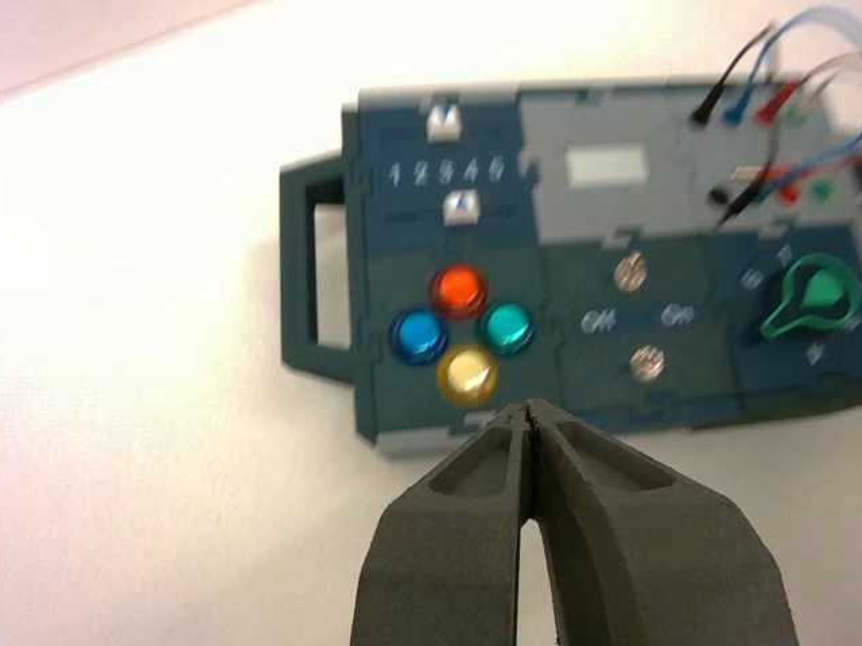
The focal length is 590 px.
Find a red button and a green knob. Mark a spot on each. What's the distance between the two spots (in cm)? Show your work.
Red button: at (458, 283), depth ≈ 32.0 cm
Green knob: at (808, 310), depth ≈ 31.9 cm
Offset across the image ≈ 19.3 cm
Depth offset = 32.0 − 31.9 = 0.1 cm
Total distance = √(offset across the image² + depth offset²) = √(19.3² + 0.1²) = 19.3 cm
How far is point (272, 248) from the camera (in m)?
0.42
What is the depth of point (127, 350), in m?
0.39
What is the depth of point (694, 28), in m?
0.51
